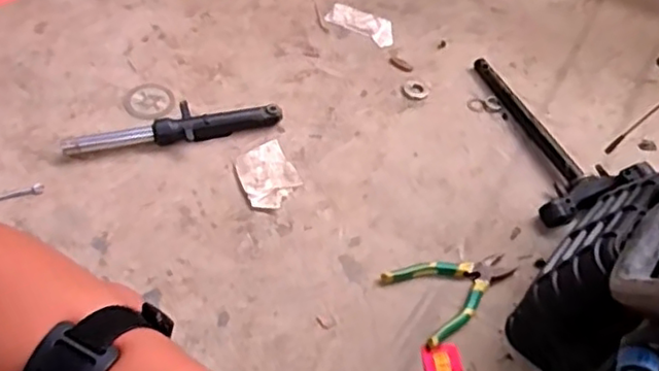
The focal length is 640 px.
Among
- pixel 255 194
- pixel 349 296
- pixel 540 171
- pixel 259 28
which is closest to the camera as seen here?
pixel 349 296

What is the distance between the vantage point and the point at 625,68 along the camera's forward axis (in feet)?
4.55

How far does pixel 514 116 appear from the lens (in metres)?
1.25

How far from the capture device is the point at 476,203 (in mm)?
1096

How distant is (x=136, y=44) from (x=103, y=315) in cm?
103.7

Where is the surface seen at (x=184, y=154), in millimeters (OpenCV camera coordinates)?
(-246, -52, 1068)

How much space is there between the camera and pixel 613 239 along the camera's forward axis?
79.6cm

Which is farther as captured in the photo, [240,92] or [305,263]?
[240,92]

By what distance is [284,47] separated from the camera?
4.235 ft

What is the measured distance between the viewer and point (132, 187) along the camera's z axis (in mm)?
1018

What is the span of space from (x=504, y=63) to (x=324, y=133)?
44.3 centimetres

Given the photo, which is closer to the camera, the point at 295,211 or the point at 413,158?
the point at 295,211

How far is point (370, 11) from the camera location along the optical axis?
55.74 inches

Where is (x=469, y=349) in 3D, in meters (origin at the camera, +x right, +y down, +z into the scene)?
(0.194, 0.232, 0.914)

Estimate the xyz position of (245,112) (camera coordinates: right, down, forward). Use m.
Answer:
(-0.148, -0.126, 1.115)

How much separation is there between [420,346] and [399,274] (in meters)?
0.11

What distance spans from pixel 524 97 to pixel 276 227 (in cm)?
59.5

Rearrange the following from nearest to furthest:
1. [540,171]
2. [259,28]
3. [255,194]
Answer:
[255,194]
[540,171]
[259,28]

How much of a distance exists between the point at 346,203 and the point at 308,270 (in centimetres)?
14.9

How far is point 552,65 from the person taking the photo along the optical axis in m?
1.37

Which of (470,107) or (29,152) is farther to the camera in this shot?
(470,107)

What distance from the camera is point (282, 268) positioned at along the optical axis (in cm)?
96.4

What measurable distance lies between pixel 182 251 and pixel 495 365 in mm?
480
